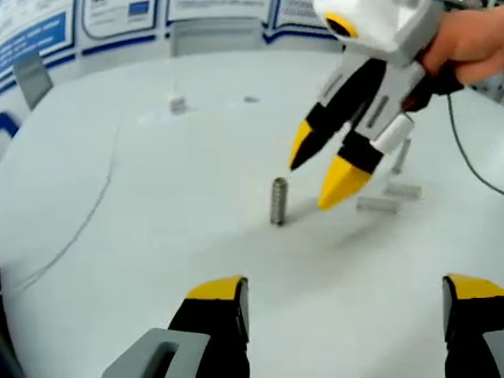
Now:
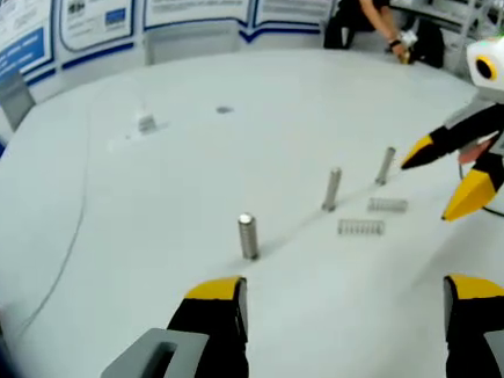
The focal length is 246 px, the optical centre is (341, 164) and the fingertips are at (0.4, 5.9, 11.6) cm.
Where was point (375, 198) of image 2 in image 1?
[392, 184]
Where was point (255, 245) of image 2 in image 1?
[283, 210]
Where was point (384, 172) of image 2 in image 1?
[399, 161]
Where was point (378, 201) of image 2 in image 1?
[394, 186]
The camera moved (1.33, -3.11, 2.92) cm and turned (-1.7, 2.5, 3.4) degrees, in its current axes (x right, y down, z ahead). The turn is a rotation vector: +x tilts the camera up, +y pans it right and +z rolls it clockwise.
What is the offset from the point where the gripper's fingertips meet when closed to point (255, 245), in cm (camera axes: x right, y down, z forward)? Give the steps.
Same point in image 1: (283, 210)
Lens distortion: too large to triangulate
Depth: about 20.9 cm
Right of the camera: about -8.0 cm
Down from the camera: about 7.5 cm
From the fingertips = (right, down, depth) - fingertips = (-8.0, 7.5, 20.9) - (0.4, 5.9, 11.6) = (-8.4, 1.6, 9.3) cm
Is that point where the fingertips would close? no
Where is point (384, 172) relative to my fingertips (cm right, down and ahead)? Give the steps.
Same point in image 1: (399, 161)
Lens distortion: small
With the camera's turn undone = (399, 161) rotated by (1.7, -2.5, -3.4) degrees = (387, 151)
Parallax in y = 151 - 172 = -21 px
Pixels from centre = 151 - 164 = -13 px
Depth = (focal length * move down - pixels from centre * move ahead) / parallax = (246 * (-3.11) - (-13) * 2.92) / (-21) = (-765.06 - (-37.96)) / (-21) = -727.1 / (-21) = 34.6 cm
Right of the camera = (x - centre x) * depth / focal length = (384 - 341) * 34.6 / 246 = 6.0 cm
Down from the camera = (y - centre y) * depth / focal length = (172 - 164) * 34.6 / 246 = 1.1 cm
From the fingertips = (right, down, depth) - fingertips = (6.0, 1.1, 34.6) - (0.4, 5.9, 11.6) = (5.6, -4.8, 23.0) cm
Is that point where the fingertips would close? no
